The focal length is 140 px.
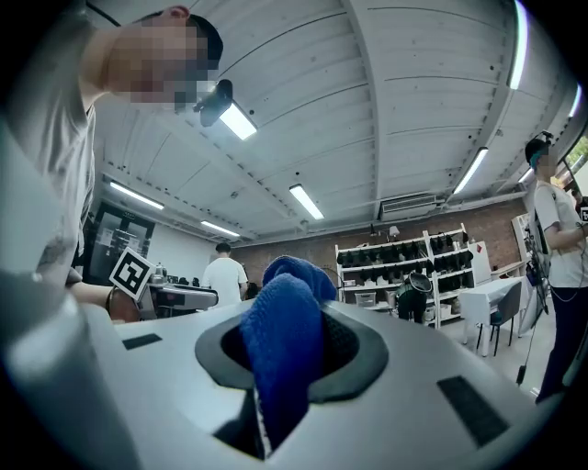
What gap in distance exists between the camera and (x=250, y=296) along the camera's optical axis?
329.3 cm

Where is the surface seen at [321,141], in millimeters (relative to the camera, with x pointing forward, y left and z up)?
(1632, -342, 1175)

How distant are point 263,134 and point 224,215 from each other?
2702 mm

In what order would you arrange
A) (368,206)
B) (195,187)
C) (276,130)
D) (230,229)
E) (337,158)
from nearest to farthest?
(276,130)
(337,158)
(195,187)
(368,206)
(230,229)

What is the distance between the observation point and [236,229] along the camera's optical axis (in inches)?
167.46

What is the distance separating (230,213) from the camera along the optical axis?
11.495 feet

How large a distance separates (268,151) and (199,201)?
7.310 feet

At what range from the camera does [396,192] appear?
2565mm

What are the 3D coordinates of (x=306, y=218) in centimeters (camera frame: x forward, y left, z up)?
(378.9, -31.1, 35.7)

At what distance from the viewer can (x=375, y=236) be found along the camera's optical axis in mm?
2951

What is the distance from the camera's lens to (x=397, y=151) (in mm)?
1621

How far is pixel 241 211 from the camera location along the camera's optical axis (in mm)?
3422

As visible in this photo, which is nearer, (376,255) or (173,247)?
(376,255)

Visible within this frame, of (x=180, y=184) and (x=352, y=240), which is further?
(x=352, y=240)

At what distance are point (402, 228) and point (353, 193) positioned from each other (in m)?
1.73

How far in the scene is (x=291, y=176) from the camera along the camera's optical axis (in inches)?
89.93

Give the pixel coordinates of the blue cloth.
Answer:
(285,344)

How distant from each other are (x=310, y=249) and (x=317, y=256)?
1.063 feet
